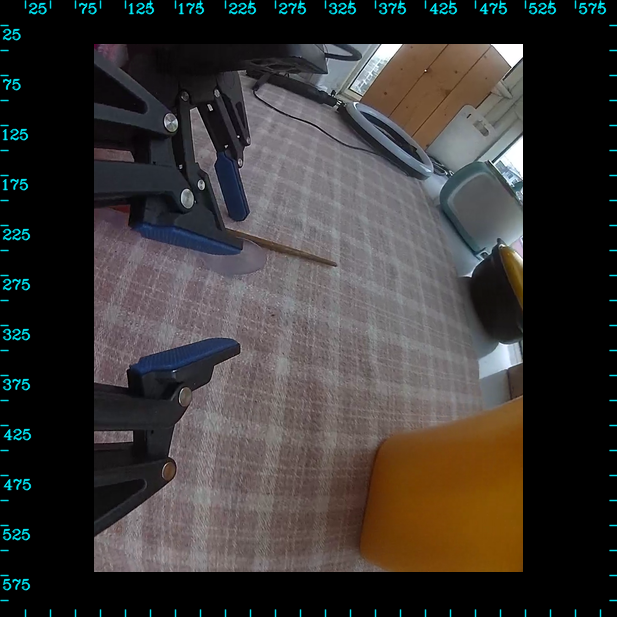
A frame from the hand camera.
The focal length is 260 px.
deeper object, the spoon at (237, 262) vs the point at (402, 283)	point at (402, 283)
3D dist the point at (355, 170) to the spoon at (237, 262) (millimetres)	264
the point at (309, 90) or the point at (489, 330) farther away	point at (309, 90)
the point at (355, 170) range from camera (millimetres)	345
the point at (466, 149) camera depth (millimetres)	564
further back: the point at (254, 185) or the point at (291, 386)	point at (254, 185)
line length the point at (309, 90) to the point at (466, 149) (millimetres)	498
